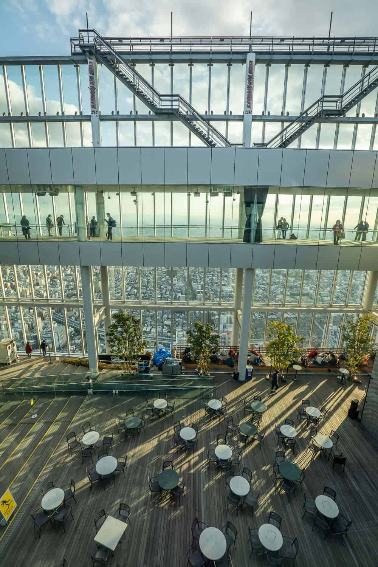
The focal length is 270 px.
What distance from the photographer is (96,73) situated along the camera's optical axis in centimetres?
1480

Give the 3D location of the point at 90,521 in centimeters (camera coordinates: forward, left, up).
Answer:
(805, 298, -717)

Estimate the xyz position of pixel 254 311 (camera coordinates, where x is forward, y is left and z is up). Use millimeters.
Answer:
(19188, -4716, -2025)

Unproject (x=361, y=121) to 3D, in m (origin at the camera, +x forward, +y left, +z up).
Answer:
(15.79, -10.21, 9.58)

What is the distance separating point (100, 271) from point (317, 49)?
18543 millimetres

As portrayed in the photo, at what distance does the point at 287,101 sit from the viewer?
622 inches

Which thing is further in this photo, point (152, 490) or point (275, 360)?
point (275, 360)

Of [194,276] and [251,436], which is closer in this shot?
[251,436]

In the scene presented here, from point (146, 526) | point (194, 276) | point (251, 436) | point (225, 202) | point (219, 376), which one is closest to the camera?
point (146, 526)

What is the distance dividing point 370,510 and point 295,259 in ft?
32.8

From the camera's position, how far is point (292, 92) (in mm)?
15695

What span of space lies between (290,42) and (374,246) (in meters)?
12.1

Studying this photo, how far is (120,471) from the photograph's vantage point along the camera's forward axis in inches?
382

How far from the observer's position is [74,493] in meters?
8.82

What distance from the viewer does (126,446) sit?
35.3 ft

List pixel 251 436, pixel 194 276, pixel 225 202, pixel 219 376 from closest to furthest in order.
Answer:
pixel 251 436
pixel 225 202
pixel 219 376
pixel 194 276

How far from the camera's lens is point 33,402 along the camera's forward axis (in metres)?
13.3

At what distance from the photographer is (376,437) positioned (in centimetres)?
1126

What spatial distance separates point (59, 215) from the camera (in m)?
14.1

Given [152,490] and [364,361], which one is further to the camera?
[364,361]

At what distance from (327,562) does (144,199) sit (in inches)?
591

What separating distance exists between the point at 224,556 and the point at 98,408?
26.5 ft

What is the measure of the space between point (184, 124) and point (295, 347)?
569 inches
